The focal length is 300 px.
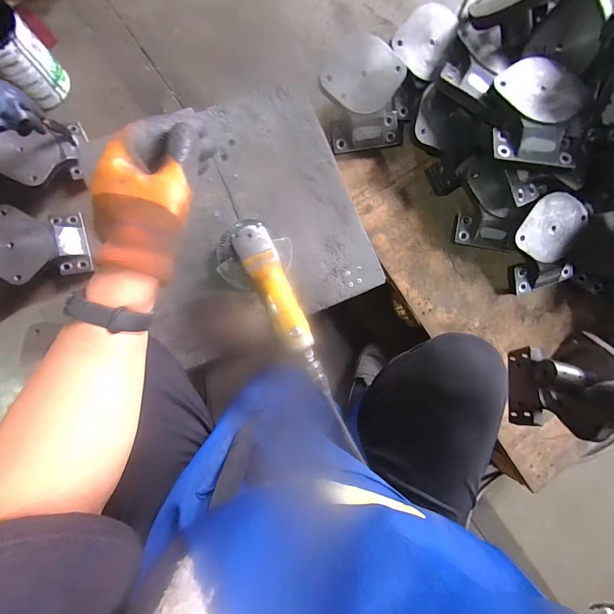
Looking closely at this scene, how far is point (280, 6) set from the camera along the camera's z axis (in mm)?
804

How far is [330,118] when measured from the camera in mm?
632

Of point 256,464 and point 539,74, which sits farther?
point 539,74

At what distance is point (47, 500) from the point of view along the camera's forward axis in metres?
0.210

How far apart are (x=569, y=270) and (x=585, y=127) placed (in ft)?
0.919

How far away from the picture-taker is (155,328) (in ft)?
1.402

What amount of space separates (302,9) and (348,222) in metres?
0.775

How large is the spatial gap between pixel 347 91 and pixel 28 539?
748 millimetres

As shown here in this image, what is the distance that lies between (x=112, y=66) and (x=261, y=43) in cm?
39.4

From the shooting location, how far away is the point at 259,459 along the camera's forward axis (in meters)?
0.335

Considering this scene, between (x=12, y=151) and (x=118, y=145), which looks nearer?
(x=118, y=145)

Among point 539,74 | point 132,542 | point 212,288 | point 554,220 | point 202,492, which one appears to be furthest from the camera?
point 554,220

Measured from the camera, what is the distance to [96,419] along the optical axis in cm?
23.7

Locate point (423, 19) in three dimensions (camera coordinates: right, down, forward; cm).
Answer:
(23.8, -58.7, 61.4)

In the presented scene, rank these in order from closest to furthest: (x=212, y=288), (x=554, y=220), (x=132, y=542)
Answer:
(x=132, y=542)
(x=212, y=288)
(x=554, y=220)

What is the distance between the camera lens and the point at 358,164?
0.662 m

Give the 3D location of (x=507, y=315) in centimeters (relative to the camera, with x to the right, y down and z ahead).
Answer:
(44.6, 1.8, 66.9)

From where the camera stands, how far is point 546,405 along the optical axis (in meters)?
0.533

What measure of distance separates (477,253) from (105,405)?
71.5 cm

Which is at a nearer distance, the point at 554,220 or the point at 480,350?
the point at 480,350

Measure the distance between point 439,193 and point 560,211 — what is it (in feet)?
0.756

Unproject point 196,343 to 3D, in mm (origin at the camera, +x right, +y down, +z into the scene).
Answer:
(-160, 53, 435)

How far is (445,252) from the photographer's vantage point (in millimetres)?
665
